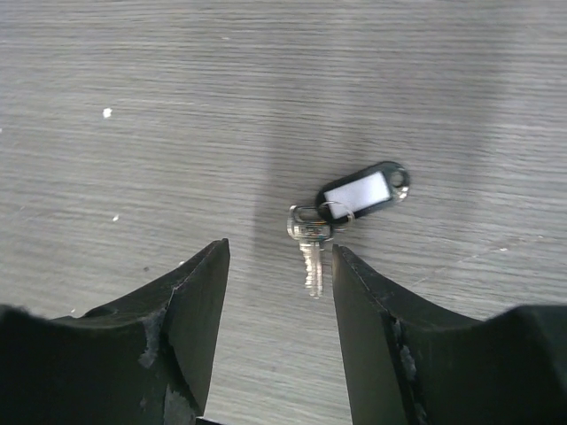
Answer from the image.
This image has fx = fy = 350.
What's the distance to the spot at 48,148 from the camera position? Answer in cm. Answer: Approx. 21.1 cm
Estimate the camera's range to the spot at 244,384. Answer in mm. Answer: Approx. 214 mm
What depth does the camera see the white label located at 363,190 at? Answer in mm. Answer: Approx. 174 mm
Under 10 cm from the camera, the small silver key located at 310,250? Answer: Nope
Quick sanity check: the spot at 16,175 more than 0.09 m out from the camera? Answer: Yep
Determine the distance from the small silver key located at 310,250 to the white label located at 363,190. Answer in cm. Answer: Approx. 4.3 cm
